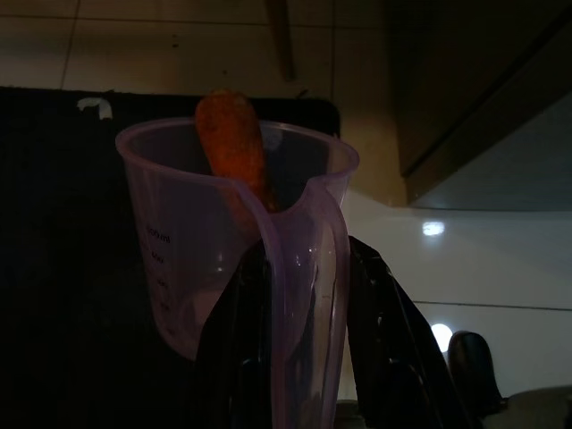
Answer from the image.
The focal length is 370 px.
What's the distance from my viewpoint to point (408,168)? Reply in plain English.

It's about 24.8 inches away.

Let me know how far beyond point (481,122) point (450,357) sits along the viewing direction. Reply in plain English.

by 8.3 inches

Please tell me the depth of point (517,379) as seen from the camera. Reply in plain English.

22.8 inches or so.

How far does point (393,228) lie from the point of view of this shot? Reply in plain English.

About 25.5 inches.

depth of point (379,257)
Reply in plain English.

Approximately 3.5 inches.

So how far away from us is point (452,291) in this picture? Reply in plain English.

Point (452,291) sits about 24.5 inches away.

Now find how far point (379,257) is from point (408,168). Reply in plain English.

Somewhere around 22.7 inches.

